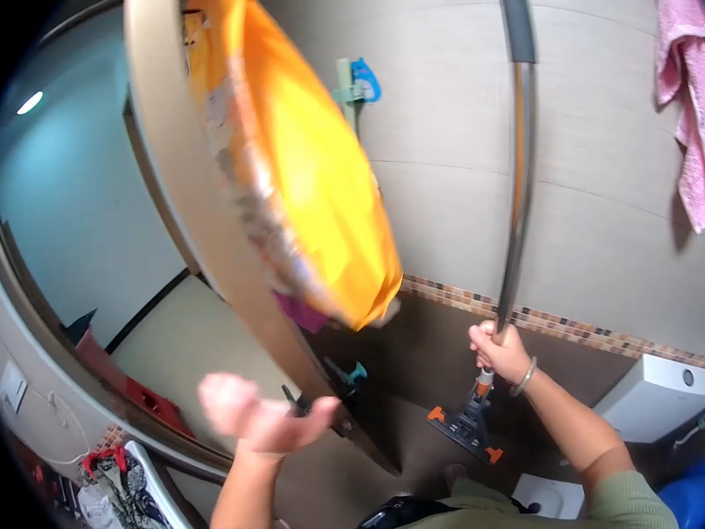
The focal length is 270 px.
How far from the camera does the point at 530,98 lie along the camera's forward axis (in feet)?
0.51

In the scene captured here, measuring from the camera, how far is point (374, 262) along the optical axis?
252 millimetres

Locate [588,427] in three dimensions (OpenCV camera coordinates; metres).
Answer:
(0.314, 0.229, 0.210)

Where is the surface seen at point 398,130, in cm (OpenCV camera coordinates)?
(8.5, -26.7, 48.4)

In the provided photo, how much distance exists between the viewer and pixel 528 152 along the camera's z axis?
0.18 meters

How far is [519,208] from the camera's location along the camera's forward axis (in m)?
0.22

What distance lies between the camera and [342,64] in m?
0.40

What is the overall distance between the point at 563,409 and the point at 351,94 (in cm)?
62.1

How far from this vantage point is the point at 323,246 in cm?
21.3

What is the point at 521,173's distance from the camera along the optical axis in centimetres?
19.6

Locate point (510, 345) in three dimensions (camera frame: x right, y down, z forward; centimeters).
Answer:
(22.2, 11.7, 32.5)

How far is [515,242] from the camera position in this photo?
0.794 feet

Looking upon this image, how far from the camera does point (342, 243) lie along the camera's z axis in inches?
8.74
